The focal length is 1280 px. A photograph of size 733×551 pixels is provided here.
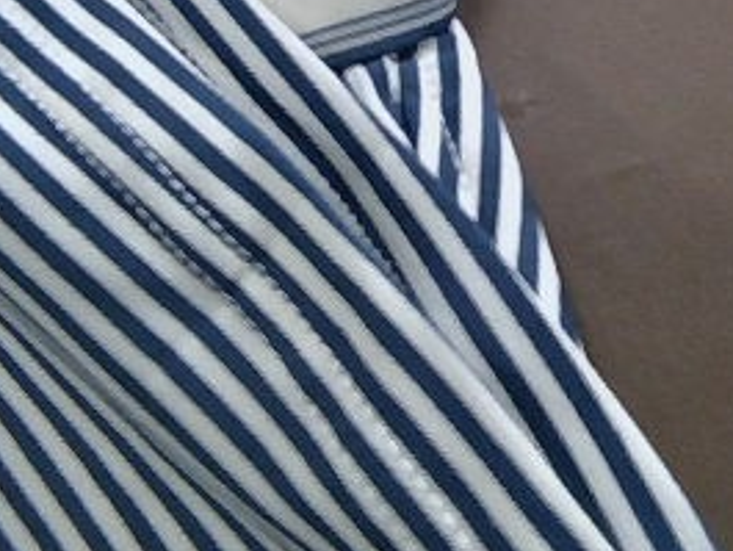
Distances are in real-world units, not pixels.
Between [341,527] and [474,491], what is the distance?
0.017 meters

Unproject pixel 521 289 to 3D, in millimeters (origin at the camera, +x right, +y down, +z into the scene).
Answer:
(20, 2, 167)

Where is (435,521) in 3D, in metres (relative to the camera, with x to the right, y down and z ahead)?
(0.008, 0.029, 0.154)

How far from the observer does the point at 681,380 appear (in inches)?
7.26

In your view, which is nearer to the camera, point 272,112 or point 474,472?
point 474,472

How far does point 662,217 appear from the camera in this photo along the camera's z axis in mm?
187

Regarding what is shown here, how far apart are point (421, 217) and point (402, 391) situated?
0.99 inches

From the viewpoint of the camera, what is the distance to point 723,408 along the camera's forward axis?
0.182m

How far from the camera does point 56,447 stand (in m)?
0.186

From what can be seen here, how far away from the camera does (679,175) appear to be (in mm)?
187

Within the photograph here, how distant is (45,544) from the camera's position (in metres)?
0.185

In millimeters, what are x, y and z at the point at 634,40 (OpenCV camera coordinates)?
(41, -36, 190)

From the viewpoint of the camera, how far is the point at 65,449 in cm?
18.6

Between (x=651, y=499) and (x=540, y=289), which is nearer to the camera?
(x=651, y=499)

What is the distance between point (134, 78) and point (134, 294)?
0.029 meters

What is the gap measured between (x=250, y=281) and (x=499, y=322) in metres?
0.032

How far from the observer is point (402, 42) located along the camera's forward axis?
0.193 m

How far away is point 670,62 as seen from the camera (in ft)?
0.617

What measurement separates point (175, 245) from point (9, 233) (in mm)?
22

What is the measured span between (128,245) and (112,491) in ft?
0.127
